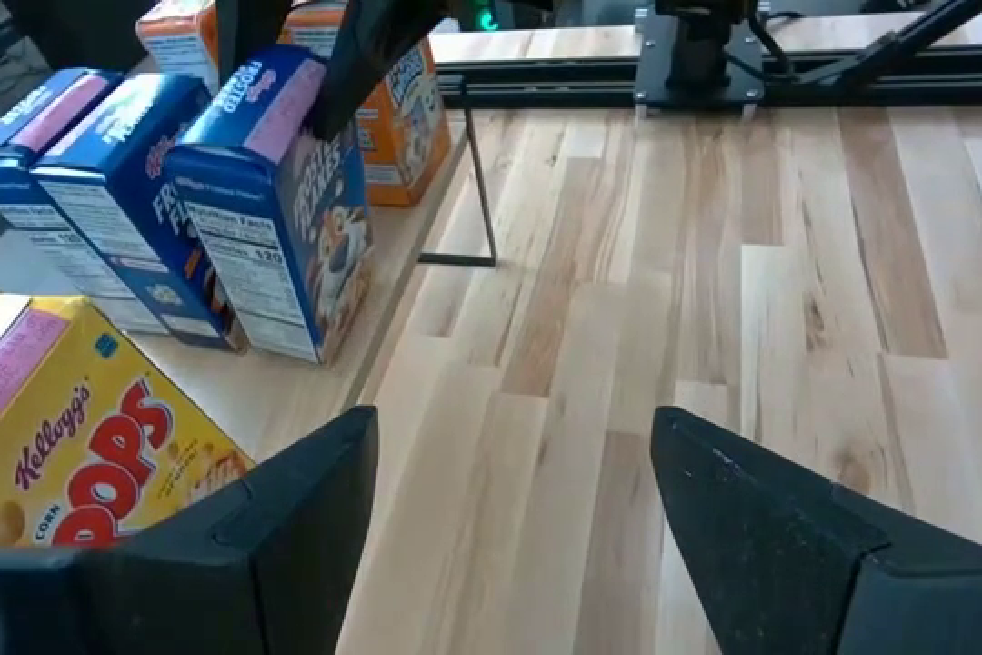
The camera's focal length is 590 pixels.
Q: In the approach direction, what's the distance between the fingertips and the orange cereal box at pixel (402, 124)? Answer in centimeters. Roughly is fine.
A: 26 cm in the pointing direction.
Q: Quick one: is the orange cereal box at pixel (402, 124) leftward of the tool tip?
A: Yes.
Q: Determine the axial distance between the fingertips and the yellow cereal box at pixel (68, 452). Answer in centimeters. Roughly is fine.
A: 6 cm forward.
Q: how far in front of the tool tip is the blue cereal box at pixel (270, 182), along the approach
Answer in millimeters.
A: 108 mm forward.
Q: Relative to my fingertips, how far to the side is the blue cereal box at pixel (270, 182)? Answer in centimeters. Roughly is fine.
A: 8 cm left, more or less.
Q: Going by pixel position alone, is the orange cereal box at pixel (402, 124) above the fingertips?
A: Yes.
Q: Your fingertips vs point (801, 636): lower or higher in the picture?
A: The fingertips are higher in the picture.
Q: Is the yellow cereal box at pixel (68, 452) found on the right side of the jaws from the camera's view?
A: No.
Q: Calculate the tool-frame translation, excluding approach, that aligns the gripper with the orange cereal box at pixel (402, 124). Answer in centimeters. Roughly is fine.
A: To center the orange cereal box at pixel (402, 124) on the tool axis, the gripper moves 5 cm left and 5 cm up.
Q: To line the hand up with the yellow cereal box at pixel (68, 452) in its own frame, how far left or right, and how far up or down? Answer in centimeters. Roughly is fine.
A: It's 13 cm left and 4 cm down in the gripper's frame.
